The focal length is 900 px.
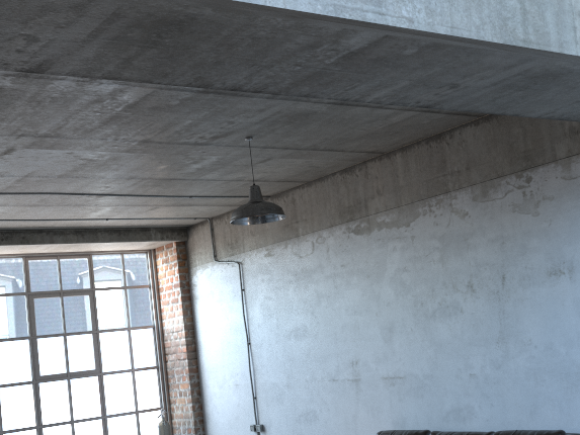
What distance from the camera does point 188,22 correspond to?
3942 mm

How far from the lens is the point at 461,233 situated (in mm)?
8546

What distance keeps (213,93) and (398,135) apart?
8.48ft

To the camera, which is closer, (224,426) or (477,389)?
(477,389)

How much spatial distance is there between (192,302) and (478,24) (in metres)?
8.80

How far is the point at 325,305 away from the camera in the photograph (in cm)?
1029

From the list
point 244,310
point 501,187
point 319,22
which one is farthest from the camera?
point 244,310

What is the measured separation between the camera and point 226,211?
12.0 m

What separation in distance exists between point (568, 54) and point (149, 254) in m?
9.25

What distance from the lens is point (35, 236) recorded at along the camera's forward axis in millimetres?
11643

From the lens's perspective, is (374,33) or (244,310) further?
(244,310)

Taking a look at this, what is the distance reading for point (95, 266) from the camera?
1296cm

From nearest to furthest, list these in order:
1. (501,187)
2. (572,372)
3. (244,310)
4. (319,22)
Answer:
(319,22)
(572,372)
(501,187)
(244,310)

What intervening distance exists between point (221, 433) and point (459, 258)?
514 centimetres

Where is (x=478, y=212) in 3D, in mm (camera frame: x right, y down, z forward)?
(1764, -42, 8363)

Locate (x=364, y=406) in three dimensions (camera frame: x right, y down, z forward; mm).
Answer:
(818, 2062, 9727)

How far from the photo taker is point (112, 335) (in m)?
12.9

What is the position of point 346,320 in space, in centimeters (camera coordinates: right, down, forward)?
(63, 115, 997)

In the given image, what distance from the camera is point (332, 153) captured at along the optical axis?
9.14m

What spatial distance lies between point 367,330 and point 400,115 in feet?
9.04

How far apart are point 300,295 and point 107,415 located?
3.79 m

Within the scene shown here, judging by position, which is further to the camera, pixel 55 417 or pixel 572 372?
pixel 55 417

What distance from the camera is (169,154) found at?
8375mm
